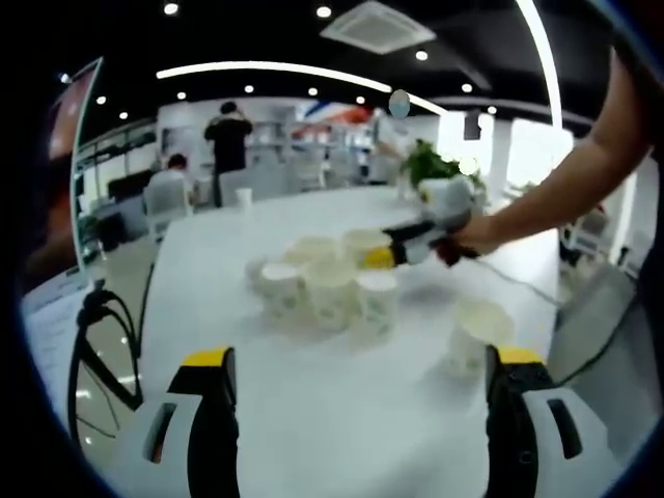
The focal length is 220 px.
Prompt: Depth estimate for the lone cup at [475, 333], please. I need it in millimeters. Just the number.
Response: 189

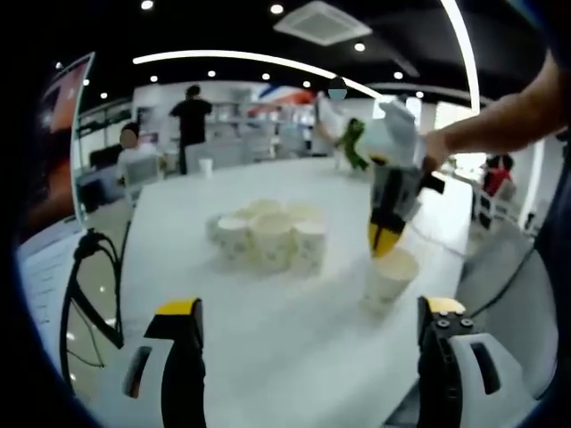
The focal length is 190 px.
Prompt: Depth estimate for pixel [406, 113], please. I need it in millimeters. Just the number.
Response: 163

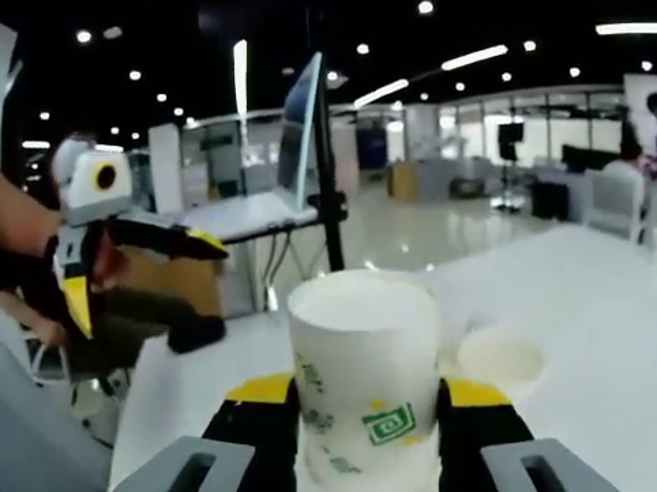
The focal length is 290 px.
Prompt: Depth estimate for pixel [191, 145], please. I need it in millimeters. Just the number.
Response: 5716

